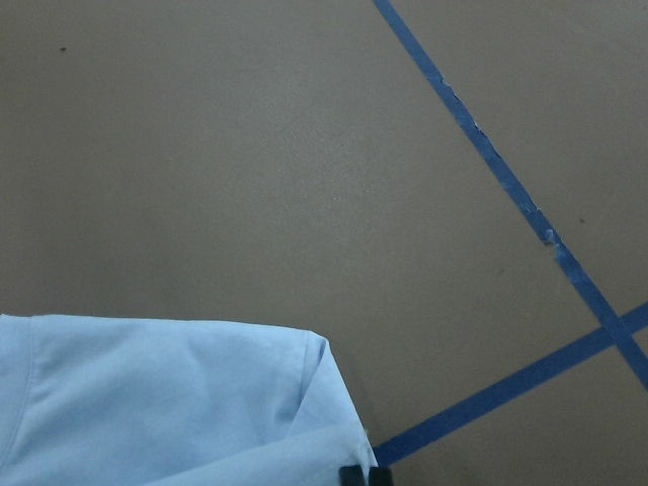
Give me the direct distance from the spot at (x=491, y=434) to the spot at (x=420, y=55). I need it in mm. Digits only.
233

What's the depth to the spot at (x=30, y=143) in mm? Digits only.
299

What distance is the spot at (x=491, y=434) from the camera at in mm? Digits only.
222

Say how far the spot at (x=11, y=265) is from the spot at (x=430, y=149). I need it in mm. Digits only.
254

